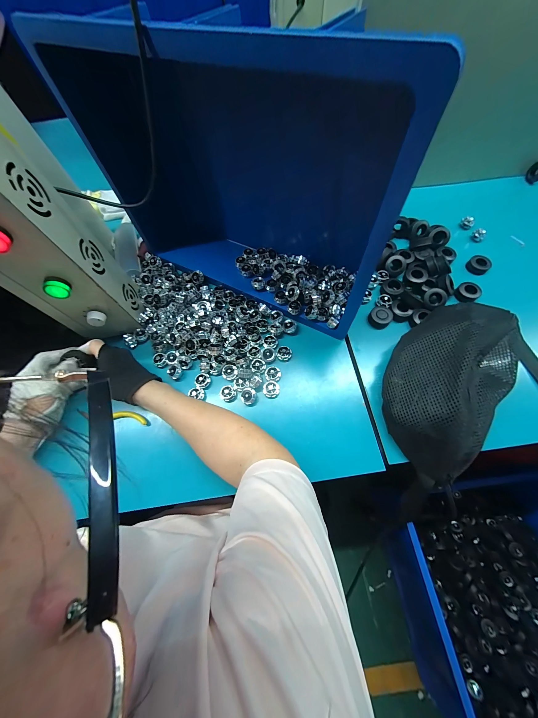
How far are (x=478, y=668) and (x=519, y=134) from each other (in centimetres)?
120.5

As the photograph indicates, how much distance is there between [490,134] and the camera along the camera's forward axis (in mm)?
465

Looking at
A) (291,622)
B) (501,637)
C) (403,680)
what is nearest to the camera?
(291,622)

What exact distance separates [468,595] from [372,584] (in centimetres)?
32.6

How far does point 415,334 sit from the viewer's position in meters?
0.353

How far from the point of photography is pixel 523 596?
1.979ft

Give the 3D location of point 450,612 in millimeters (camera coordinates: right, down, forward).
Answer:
(494, 690, 637)

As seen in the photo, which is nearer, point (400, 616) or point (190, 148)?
point (190, 148)

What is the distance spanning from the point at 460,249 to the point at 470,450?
44.5 centimetres

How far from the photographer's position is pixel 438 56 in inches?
5.05

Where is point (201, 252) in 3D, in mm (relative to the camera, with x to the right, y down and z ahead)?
(-150, -236, 519)

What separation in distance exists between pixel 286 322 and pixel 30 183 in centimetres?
35.6

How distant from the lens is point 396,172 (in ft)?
0.618

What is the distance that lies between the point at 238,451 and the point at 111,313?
1.018 ft

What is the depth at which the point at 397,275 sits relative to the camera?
0.447 m

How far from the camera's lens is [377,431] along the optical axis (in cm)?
34.8

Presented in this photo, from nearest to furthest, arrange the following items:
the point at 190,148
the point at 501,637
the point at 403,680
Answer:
the point at 190,148 → the point at 501,637 → the point at 403,680

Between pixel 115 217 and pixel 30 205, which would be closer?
pixel 30 205

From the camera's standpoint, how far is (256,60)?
0.172 m

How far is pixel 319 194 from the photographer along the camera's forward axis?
1.535 feet

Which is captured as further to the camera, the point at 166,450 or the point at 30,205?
the point at 166,450

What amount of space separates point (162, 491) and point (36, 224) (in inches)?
14.29

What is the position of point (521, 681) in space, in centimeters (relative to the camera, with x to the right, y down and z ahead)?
(58.2, 74.2, 53.9)
